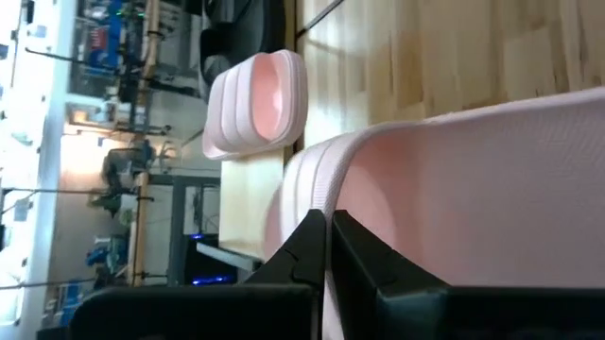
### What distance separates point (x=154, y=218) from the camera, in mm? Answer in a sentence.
The camera sees point (x=154, y=218) at a depth of 2886mm.

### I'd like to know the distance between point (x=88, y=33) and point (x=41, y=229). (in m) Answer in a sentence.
Measured point to point, point (x=88, y=33) and point (x=41, y=229) are 2.157m apart.

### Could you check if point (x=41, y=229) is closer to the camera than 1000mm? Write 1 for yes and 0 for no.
0

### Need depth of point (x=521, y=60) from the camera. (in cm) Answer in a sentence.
From the viewpoint of this photo, point (x=521, y=60) is 27.5cm away.

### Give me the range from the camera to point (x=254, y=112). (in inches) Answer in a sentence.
Looking through the camera, point (x=254, y=112) is about 11.9in away.

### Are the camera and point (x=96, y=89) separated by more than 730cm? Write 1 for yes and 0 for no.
0

